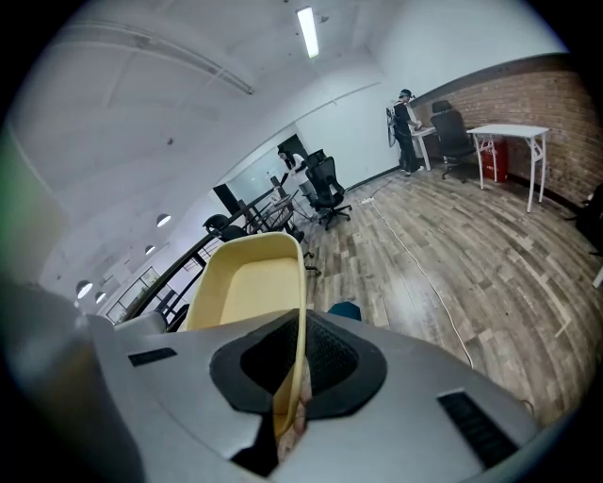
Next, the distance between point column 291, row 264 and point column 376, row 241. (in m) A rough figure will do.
1.6
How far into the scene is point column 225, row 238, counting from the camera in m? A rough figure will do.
1.2
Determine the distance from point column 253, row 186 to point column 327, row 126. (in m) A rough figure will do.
3.7
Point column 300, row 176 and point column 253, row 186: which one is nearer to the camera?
point column 300, row 176
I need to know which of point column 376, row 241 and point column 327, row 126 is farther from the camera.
point column 327, row 126
